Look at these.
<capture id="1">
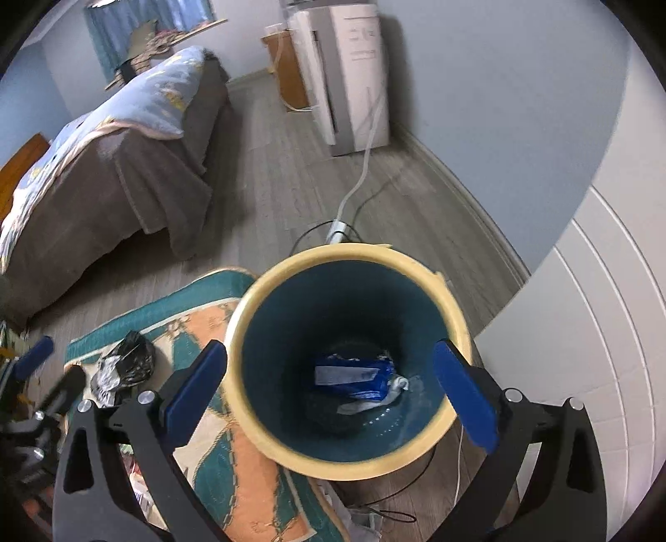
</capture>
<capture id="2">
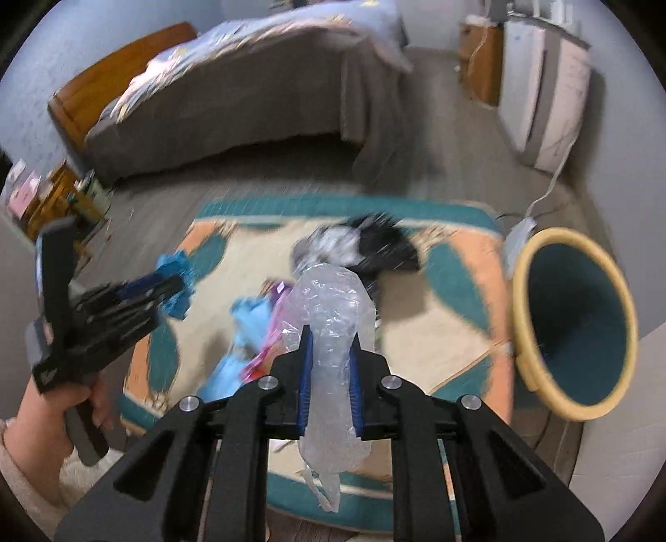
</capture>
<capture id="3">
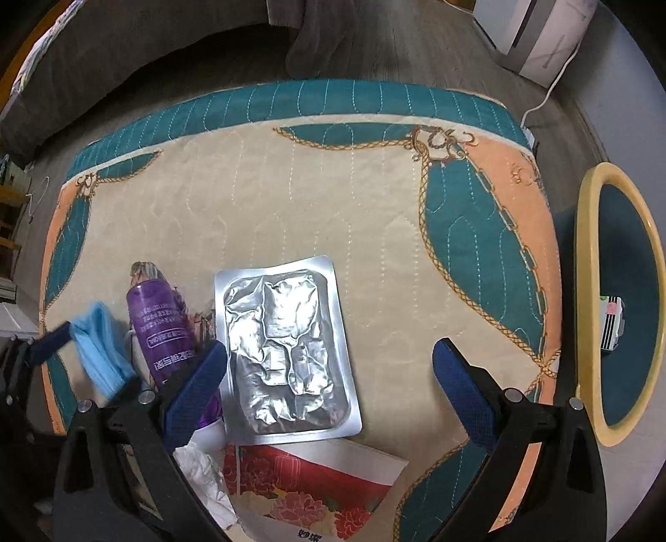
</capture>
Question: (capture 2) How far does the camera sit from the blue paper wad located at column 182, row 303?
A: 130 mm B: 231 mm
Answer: B

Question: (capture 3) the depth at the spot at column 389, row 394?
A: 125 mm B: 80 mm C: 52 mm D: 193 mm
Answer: A

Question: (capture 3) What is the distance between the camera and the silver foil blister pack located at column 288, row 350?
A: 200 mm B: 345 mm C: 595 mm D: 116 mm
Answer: D

